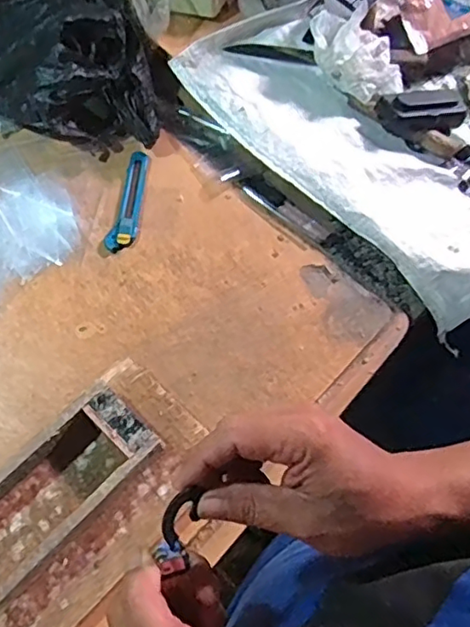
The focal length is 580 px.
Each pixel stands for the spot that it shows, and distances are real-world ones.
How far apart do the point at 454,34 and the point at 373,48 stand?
0.368 feet

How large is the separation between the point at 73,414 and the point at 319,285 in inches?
12.04

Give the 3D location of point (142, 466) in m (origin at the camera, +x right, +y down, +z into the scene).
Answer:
(-0.090, 0.147, 0.561)

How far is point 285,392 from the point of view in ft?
2.02

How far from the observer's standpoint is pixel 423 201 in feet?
2.28

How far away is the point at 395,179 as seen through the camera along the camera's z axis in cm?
69.6

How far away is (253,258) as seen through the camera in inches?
26.57

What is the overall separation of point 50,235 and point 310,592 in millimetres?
477

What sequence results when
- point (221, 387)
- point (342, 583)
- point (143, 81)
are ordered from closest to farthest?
1. point (342, 583)
2. point (221, 387)
3. point (143, 81)

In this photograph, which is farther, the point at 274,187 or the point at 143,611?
the point at 274,187

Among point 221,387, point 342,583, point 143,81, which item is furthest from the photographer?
point 143,81

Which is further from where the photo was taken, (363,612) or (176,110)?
(176,110)

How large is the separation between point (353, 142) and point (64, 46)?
1.187 feet

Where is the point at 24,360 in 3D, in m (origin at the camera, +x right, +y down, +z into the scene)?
(-0.230, 0.051, 0.616)

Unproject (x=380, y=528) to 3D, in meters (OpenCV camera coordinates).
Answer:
(0.078, 0.117, 0.330)

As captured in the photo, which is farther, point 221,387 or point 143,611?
point 221,387

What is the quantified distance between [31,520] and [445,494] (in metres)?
0.38

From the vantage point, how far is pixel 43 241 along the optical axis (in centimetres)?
66.7

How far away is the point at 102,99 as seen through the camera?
2.342 ft

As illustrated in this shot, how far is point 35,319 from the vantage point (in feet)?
2.08

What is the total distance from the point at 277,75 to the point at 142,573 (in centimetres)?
62.7

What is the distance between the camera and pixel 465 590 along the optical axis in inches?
11.80

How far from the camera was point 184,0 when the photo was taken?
74.7 cm
